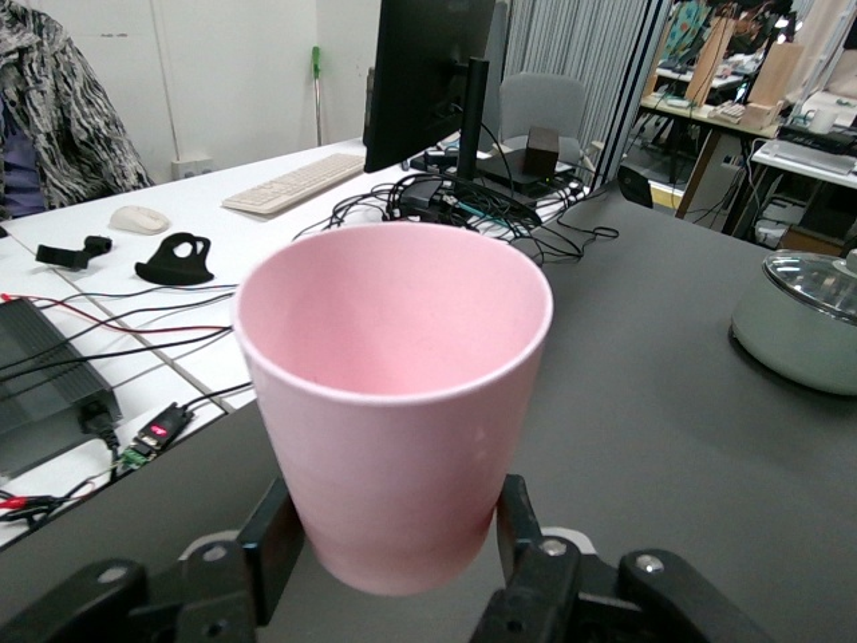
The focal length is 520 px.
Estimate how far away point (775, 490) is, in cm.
62.5
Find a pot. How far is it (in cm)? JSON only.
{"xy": [796, 314], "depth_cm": 75.3}
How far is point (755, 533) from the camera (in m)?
0.572
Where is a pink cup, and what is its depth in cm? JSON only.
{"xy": [391, 338], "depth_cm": 16.2}
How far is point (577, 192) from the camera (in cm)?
134.1
